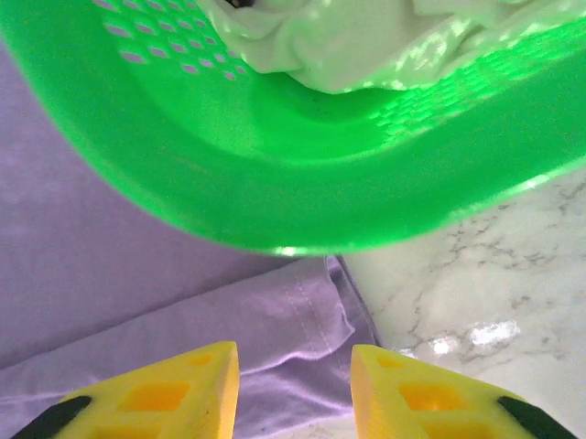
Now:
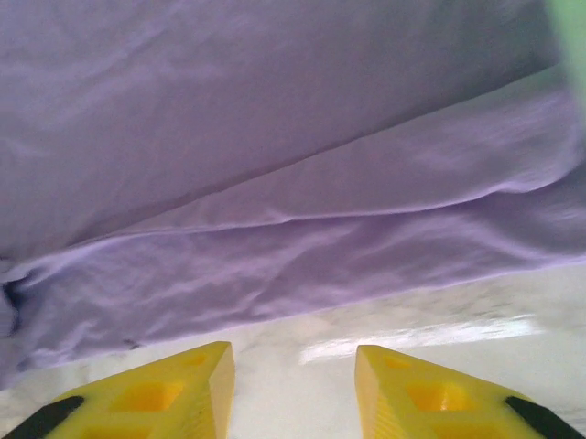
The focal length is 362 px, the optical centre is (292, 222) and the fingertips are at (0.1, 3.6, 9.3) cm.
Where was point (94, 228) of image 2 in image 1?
out of view
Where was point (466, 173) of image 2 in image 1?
[269, 339]
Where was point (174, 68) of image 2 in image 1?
out of view
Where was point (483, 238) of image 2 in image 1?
[297, 392]
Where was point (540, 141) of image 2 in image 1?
[314, 316]
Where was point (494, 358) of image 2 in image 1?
out of view
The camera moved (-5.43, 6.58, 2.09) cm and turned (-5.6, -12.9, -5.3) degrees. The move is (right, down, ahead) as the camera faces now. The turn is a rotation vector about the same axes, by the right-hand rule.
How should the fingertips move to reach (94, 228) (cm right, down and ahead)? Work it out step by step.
Same point in image 1: out of view, so can't triangulate
Depth by eye ~ 28.8 cm
Right of the camera = (x - centre x) * depth / focal length = (94 - 292) * 28.8 / 362 = -15.8 cm
Down from the camera = (y - centre y) * depth / focal length = (228 - 222) * 28.8 / 362 = 0.5 cm
Offset = (right, down, depth) - fingertips = (-15.8, 0.5, 28.8) - (0.1, 3.6, 9.3) = (-15.9, -3.1, 19.5) cm
If I closed now, would that point be between the fingertips? no
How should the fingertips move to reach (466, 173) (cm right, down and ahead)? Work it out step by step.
Same point in image 1: (269, 339)
Lens distortion: small
Without the rotation = (269, 339) rotated by (5.6, 12.9, 5.3) degrees = (342, 303)
Parallax in y = 303 - 173 = 130 px
Pixels from centre = 303 - 222 = 81 px
Depth = (focal length * move down - pixels from centre * move ahead) / parallax = (362 * 6.58 - 81 * 2.09) / 130 = (2381.96 - 169.29) / 130 = 2212.67 / 130 = 17.0 cm
Right of the camera = (x - centre x) * depth / focal length = (466 - 292) * 17.0 / 362 = 8.2 cm
Down from the camera = (y - centre y) * depth / focal length = (173 - 222) * 17.0 / 362 = -2.3 cm
Offset = (right, down, depth) - fingertips = (8.2, -2.3, 17.0) - (0.1, 3.6, 9.3) = (8.1, -5.9, 7.7) cm
If I closed now, would that point be between the fingertips? no
